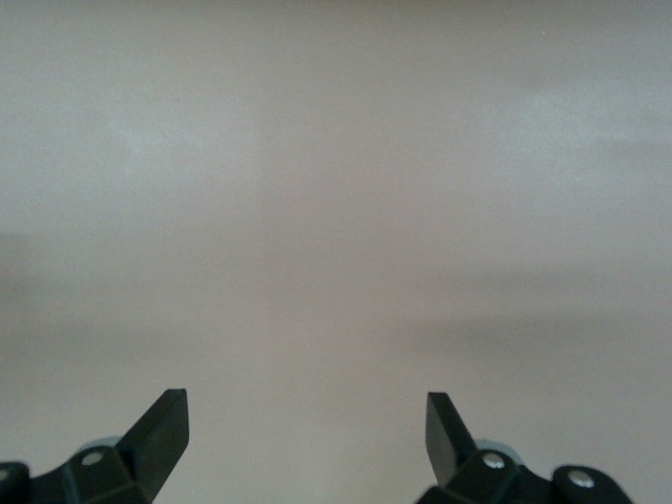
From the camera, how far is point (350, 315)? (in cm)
56.9 cm
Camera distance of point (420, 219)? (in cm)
55.0 cm
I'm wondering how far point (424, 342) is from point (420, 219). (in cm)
17.4 cm
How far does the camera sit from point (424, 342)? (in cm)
57.5 cm
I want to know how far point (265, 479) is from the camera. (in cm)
60.6 cm
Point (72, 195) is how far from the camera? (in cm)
54.4 cm
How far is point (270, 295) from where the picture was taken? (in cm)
56.5 cm
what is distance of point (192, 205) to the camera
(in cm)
54.6 cm
